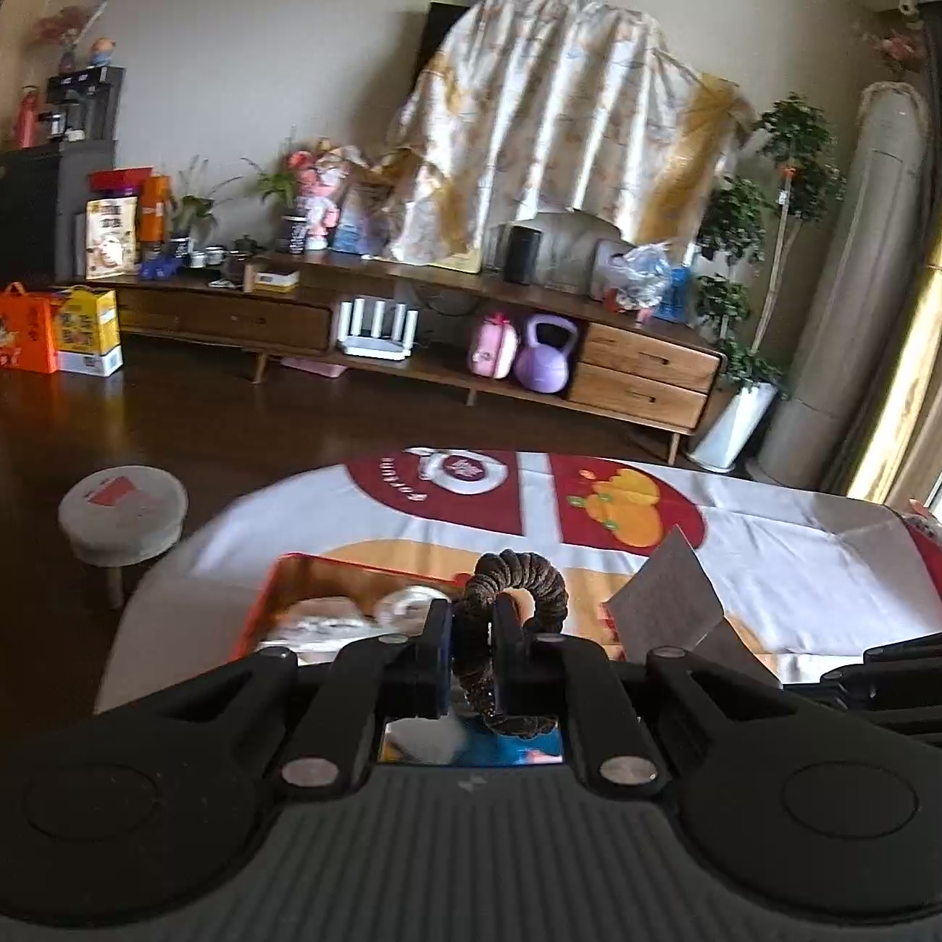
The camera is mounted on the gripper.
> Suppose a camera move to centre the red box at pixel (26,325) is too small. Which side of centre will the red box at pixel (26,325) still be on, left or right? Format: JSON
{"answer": "left"}
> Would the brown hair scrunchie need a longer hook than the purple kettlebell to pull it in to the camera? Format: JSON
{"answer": "no"}
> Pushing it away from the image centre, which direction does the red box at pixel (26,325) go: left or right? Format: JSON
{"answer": "left"}
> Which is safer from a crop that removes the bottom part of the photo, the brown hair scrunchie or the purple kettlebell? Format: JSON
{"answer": "the purple kettlebell"}
